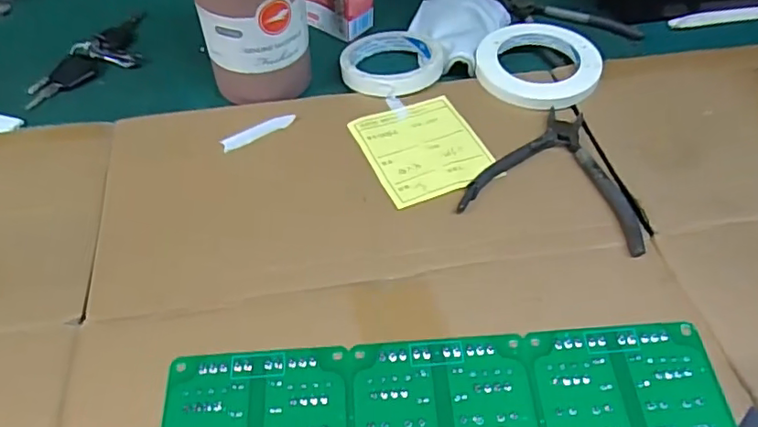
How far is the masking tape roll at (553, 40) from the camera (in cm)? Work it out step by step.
Edge pixels: (475, 66), (603, 66)
True span across the view ≈ 12.0 cm
Span in the image = 603 - 475 = 128 px
Focal length ≈ 570 px
Depth = focal length · true span / span in the image = 570 · 12.0 / 128 = 53.4 cm
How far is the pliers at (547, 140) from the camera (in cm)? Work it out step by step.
Edge pixels: (457, 204), (645, 251)
True span across the view ≈ 15.4 cm
Span in the image = √((645 - 457)² + (251 - 204)²) = 194 px
Depth = focal length · true span / span in the image = 570 · 15.4 / 194 = 45.2 cm
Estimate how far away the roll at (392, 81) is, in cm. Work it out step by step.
Edge pixels: (340, 68), (445, 59)
True span across the view ≈ 10.0 cm
Span in the image = √((445 - 340)² + (68 - 59)²) = 105 px
Depth = focal length · true span / span in the image = 570 · 10.0 / 105 = 54.3 cm
